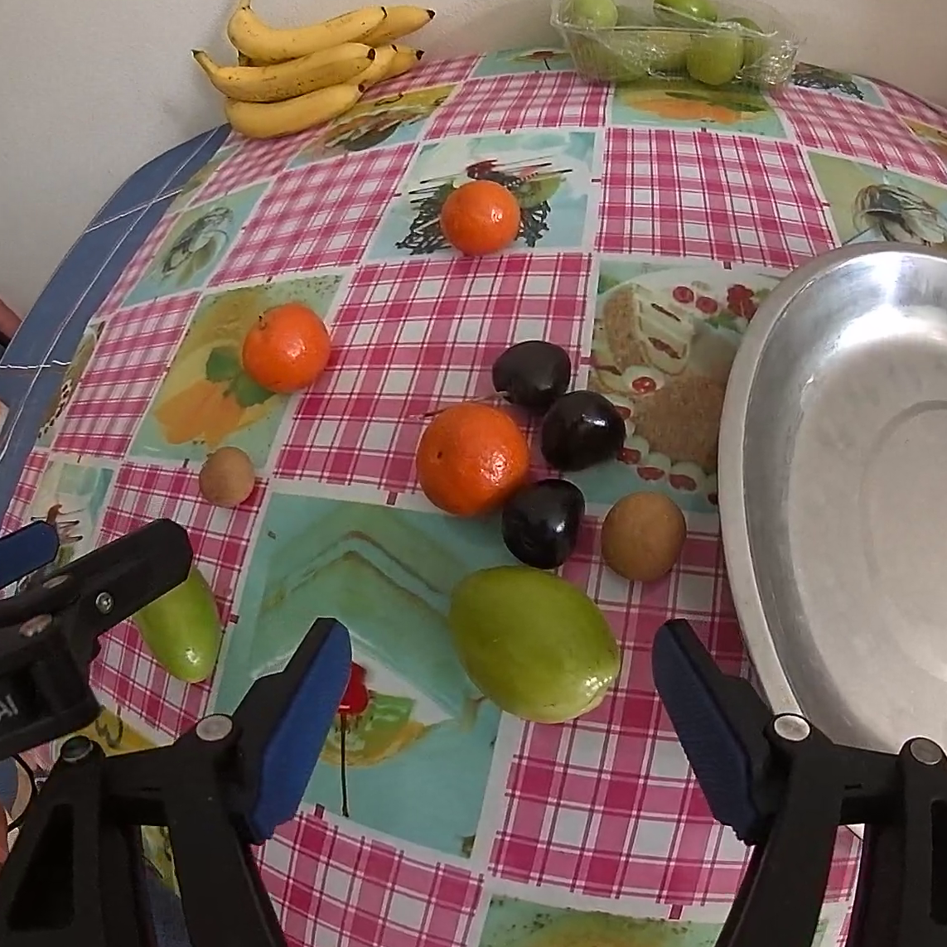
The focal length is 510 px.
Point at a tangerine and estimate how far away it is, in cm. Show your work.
Position in the image: (469, 450)
Opposite edges: (416, 459), (528, 459)
Size in pixels = 528 − 416 = 112 px
True size ≈ 3.5 cm
Depth = focal length × true size ÷ size in pixels = 510 × 3.5 ÷ 112 = 15.9 cm
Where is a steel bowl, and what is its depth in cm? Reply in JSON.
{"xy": [915, 405], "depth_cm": 15.0}
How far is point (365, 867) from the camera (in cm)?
13.3
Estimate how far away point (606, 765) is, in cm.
13.5
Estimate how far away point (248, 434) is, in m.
0.216
